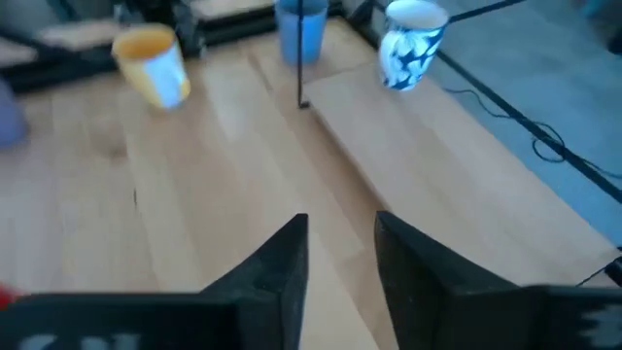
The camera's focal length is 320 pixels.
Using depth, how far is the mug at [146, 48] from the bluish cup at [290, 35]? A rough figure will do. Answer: 23 cm
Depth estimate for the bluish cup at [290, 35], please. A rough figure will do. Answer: 54 cm
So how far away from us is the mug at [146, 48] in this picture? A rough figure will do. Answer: 47 cm
